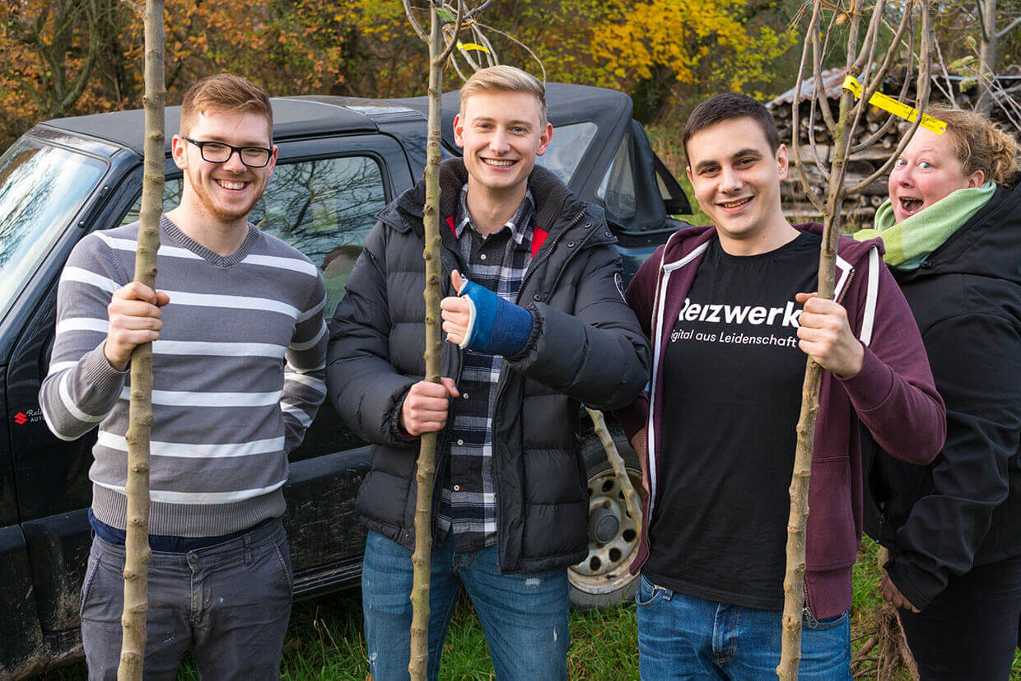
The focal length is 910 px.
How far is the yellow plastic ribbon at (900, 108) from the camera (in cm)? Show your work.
Endpoints: (844, 81), (944, 131)
Actual span ≈ 24.7 cm
Apparent span = √((944 − 844)² + (131 − 81)²) = 112 px
Distance = focal length × actual span ÷ apparent span = 910 × 24.7 ÷ 112 = 200.7 cm
